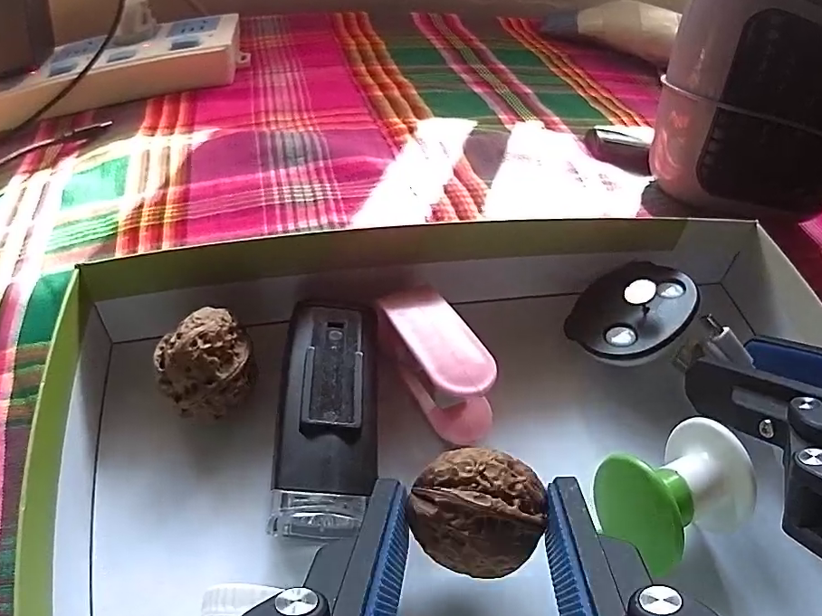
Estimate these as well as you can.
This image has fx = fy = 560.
### Reading this image like a line of English text, which would you reach first, the brown walnut or the round black disc?
The brown walnut

### Which side of the frame, right or left, would you cut away to lose the pink clip while keeping the green-and-white spool?
Left

### If a ripple spread out evenly in all directions from the camera, which object would it pass second, the round black disc or the brown walnut?
The round black disc

### After an up-down flip of the picture, where would the brown walnut sit relative to the green-and-white spool: right or left?
Left

### Suppose a sound pulse were emitted from the camera. Which would it hit later, the green-and-white spool or the round black disc?
The round black disc

